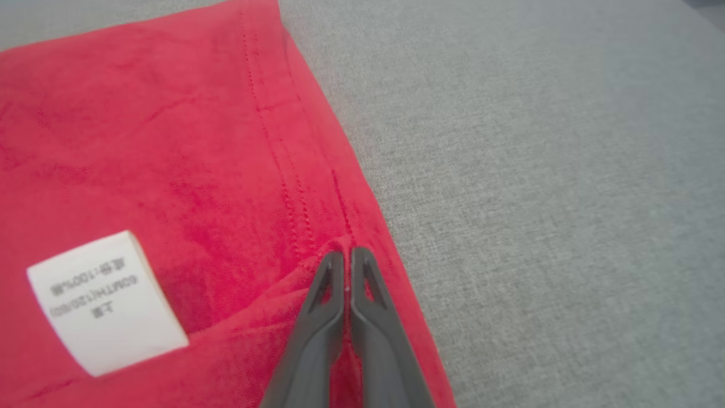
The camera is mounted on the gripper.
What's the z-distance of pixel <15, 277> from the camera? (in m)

It's roughly 0.095 m from the lens.

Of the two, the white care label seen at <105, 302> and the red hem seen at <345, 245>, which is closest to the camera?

It's the white care label.

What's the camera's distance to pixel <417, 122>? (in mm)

That's 135 mm.

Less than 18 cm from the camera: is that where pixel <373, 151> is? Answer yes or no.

Yes.

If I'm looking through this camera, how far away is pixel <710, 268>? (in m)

Depth: 0.104 m.

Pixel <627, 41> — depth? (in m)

0.158 m or so.

